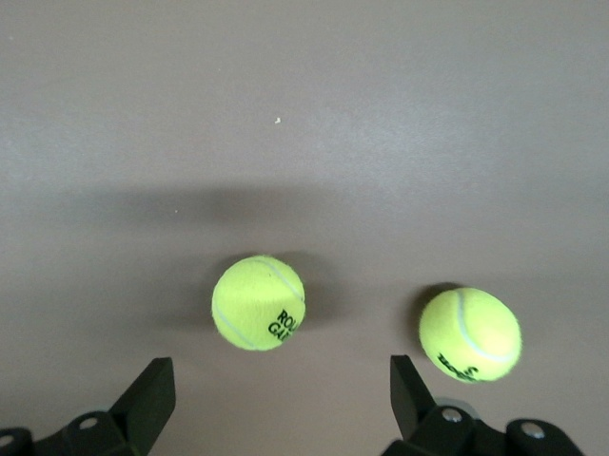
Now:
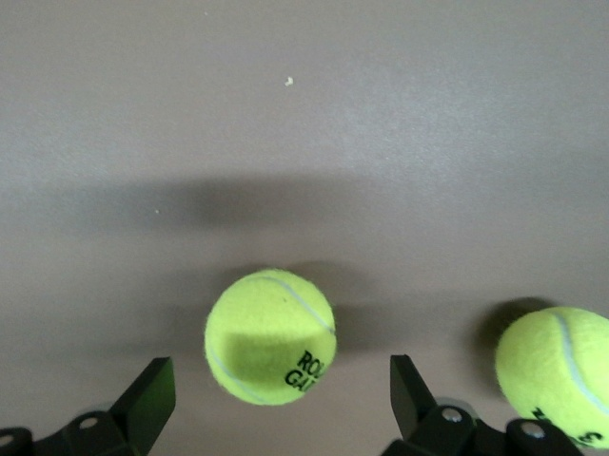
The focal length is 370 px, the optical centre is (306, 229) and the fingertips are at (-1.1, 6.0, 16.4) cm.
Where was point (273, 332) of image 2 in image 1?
[261, 296]
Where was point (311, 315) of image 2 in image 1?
[288, 287]
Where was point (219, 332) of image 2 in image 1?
[223, 296]
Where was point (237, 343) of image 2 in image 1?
[236, 303]
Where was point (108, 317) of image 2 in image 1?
[134, 292]
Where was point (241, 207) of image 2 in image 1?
[239, 210]
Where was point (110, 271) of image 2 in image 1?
[137, 255]
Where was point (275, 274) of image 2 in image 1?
[263, 258]
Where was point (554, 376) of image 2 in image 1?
[450, 331]
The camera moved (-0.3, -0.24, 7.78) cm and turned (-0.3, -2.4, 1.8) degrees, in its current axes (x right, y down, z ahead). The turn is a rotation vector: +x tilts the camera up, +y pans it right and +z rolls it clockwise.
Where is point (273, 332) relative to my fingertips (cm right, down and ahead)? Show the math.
Match in image 1: (261, 296)
Lens distortion: small
Without the rotation = (261, 296) rotated by (0.3, 2.4, -1.8) degrees = (279, 295)
Shift in y = 295 - 332 = -37 px
Pixels from centre = 295 - 229 = 66 px
Depth = (focal length * move down - pixels from centre * move ahead) / shift = (370 * (-0.24) - 66 * 7.78) / (-37) = (-88.8 - 513.48) / (-37) = -602.28 / (-37) = 16.3 cm
Right of the camera = (x - centre x) * depth / focal length = (273 - 306) * 16.3 / 370 = -1.5 cm
Down from the camera = (y - centre y) * depth / focal length = (332 - 229) * 16.3 / 370 = 4.5 cm
Offset = (right, down, depth) - fingertips = (-1.5, 4.5, 16.3) - (-1.1, 6.0, 16.4) = (-0.4, -1.5, -0.1) cm
Between the fingers? maybe
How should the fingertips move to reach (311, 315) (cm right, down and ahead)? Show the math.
Match in image 1: (288, 287)
Lens distortion: small
Without the rotation = (288, 287) rotated by (0.3, 2.4, -1.8) degrees = (305, 285)
Shift in y = 285 - 315 = -30 px
Pixels from centre = 285 - 229 = 56 px
Depth = (focal length * move down - pixels from centre * move ahead) / shift = (370 * (-0.24) - 56 * 7.78) / (-30) = (-88.8 - 435.68) / (-30) = -524.48 / (-30) = 17.5 cm
Right of the camera = (x - centre x) * depth / focal length = (311 - 306) * 17.5 / 370 = 0.2 cm
Down from the camera = (y - centre y) * depth / focal length = (315 - 229) * 17.5 / 370 = 4.1 cm
Offset = (right, down, depth) - fingertips = (0.2, 4.1, 17.5) - (-1.1, 6.0, 16.4) = (1.3, -1.9, 1.1) cm
Between the fingers? maybe
